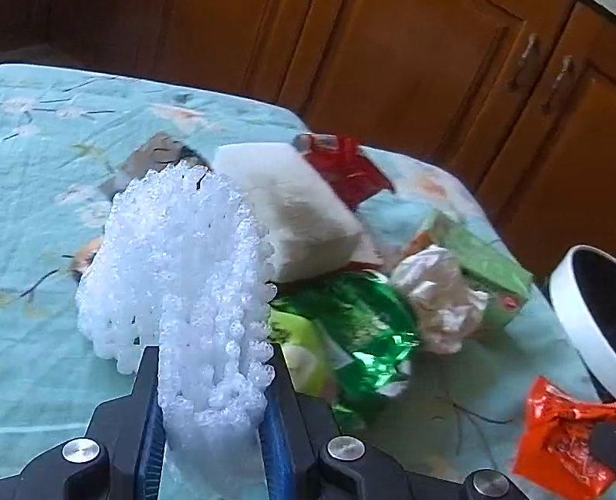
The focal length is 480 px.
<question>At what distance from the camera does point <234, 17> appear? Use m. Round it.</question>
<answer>Estimated at 0.90 metres.</answer>
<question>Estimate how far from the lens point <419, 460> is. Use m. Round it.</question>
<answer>Somewhere near 0.22 metres.</answer>
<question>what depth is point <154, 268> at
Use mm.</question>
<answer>It's about 117 millimetres away.</answer>
